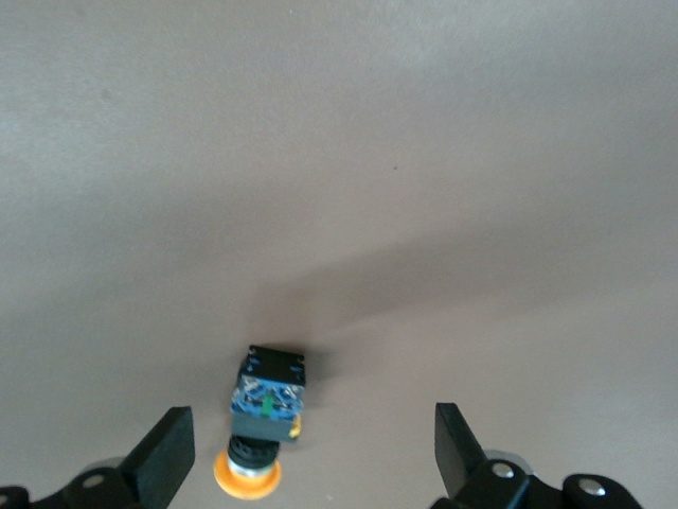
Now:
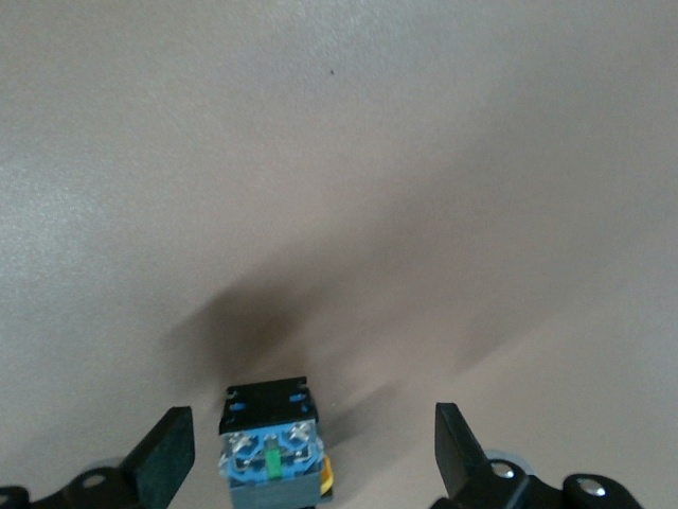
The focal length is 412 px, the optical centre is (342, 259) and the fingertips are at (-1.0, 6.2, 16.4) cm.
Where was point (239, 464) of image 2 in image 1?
[246, 398]
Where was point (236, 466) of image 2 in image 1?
[243, 398]
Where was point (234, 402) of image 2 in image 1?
[253, 357]
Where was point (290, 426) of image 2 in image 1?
[286, 386]
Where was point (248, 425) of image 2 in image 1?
[259, 376]
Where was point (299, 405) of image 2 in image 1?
[295, 374]
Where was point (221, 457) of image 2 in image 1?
[236, 389]
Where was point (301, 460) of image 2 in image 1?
[285, 410]
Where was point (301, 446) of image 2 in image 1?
[288, 401]
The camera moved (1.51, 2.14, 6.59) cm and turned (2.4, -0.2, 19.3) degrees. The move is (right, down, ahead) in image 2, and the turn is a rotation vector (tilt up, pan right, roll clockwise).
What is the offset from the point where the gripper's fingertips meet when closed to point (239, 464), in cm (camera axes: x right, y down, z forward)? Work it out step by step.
In image 1: (246, 398)
Lens distortion: small
Without the rotation = (246, 398) rotated by (-2.4, 0.2, -19.3) degrees = (301, 441)
Disparity in x = 301 - 239 = 62 px
Pixels from centre = 301 - 342 = -41 px
Depth = (focal length · move right - pixels from centre · move ahead) / disparity = (412 · 1.51 - (-41) · 6.59) / 62 = (622.12 - (-270.19)) / 62 = 892.31 / 62 = 14.4 cm
Right of the camera = (x - centre x) · depth / focal length = (239 - 342) · 14.4 / 412 = -3.6 cm
Down from the camera = (y - centre y) · depth / focal length = (464 - 259) · 14.4 / 412 = 7.2 cm
Offset = (right, down, depth) - fingertips = (-3.6, 7.2, 14.4) - (-1.0, 6.2, 16.4) = (-2.6, 1.0, -2.0) cm
If I closed now, would that point be between the fingertips? maybe
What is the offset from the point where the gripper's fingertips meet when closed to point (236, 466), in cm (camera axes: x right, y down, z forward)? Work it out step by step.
In image 1: (243, 398)
Lens distortion: small
Without the rotation = (243, 398) rotated by (-2.4, 0.2, -19.3) degrees = (298, 442)
Disparity in x = 298 - 236 = 62 px
Pixels from centre = 298 - 342 = -44 px
Depth = (focal length · move right - pixels from centre · move ahead) / disparity = (412 · 1.51 - (-44) · 6.59) / 62 = (622.12 - (-289.96)) / 62 = 912.08 / 62 = 14.7 cm
Right of the camera = (x - centre x) · depth / focal length = (236 - 342) · 14.7 / 412 = -3.8 cm
Down from the camera = (y - centre y) · depth / focal length = (466 - 259) · 14.7 / 412 = 7.4 cm
Offset = (right, down, depth) - fingertips = (-3.8, 7.4, 14.7) - (-1.0, 6.2, 16.4) = (-2.8, 1.2, -1.7) cm
If I closed now, would that point be between the fingertips? maybe
